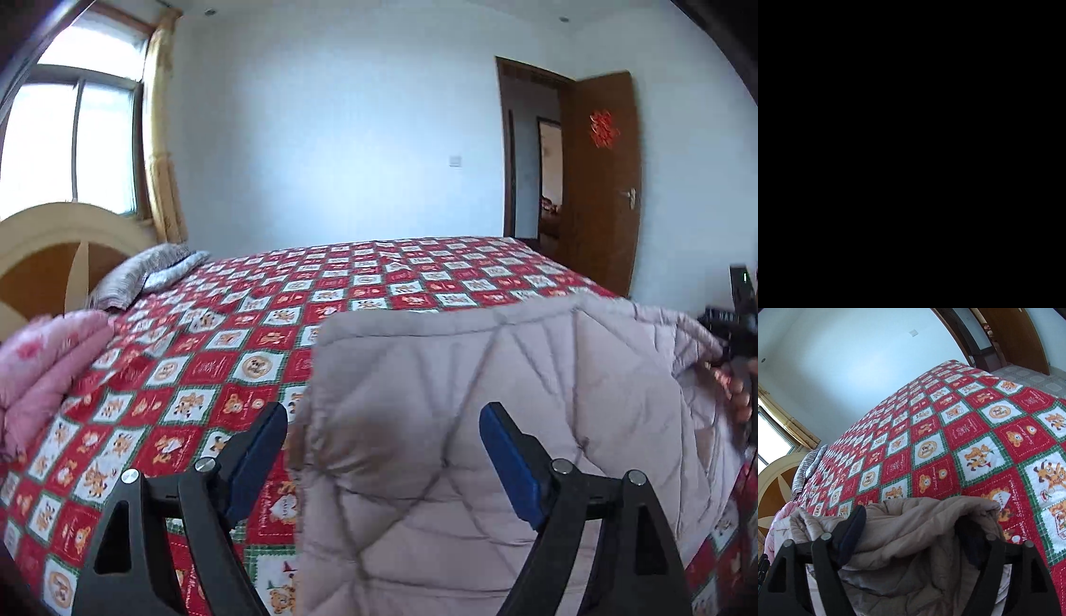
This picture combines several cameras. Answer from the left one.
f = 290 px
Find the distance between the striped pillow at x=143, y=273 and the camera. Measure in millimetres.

Approximately 890 millimetres.

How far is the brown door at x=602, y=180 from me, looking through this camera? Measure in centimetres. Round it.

Approximately 164 centimetres.

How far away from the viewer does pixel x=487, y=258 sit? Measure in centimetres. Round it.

Approximately 94 centimetres.

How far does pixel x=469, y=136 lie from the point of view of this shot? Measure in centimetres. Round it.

Approximately 182 centimetres.

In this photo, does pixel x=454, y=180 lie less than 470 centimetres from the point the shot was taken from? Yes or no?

Yes.

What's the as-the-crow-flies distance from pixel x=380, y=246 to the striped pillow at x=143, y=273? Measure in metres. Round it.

Approximately 1.03 metres.

